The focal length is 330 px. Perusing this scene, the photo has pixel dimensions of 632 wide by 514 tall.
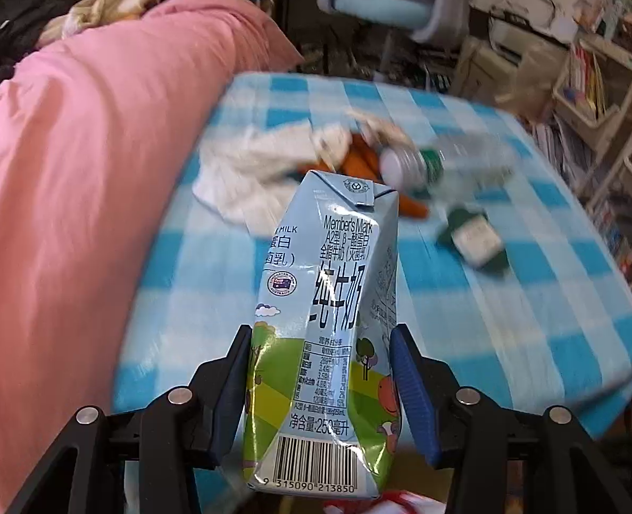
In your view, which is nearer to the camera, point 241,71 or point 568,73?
point 241,71

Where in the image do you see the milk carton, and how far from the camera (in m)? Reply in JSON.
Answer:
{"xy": [330, 325], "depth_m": 0.106}

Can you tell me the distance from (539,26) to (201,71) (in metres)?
1.513

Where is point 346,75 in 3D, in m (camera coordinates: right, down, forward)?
(0.143, -0.873, 1.406)

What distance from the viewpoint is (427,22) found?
0.606 metres

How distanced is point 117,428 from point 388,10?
2.839ft

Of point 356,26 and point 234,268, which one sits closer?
point 234,268

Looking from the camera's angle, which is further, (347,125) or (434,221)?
(347,125)

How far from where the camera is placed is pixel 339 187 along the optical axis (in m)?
0.132

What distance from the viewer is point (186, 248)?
0.768ft

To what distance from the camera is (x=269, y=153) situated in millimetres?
280

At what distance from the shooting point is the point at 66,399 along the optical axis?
5.21 inches

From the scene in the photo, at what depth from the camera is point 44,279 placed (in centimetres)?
15.2

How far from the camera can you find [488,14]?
968 mm

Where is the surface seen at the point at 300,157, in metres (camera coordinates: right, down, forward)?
(-0.014, -0.088, 0.284)

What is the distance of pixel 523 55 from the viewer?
77.0 centimetres

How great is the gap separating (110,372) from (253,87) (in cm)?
40.9

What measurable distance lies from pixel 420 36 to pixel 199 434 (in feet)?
2.811
